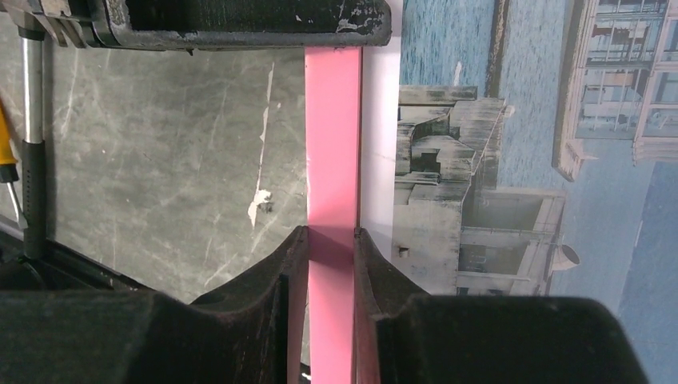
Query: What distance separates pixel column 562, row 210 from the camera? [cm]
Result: approx. 16.2 cm
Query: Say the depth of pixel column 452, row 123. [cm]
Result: approx. 15.9 cm
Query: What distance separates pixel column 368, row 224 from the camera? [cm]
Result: approx. 17.1 cm
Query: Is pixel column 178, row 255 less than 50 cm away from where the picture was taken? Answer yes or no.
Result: yes
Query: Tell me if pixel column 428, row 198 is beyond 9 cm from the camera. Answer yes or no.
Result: yes
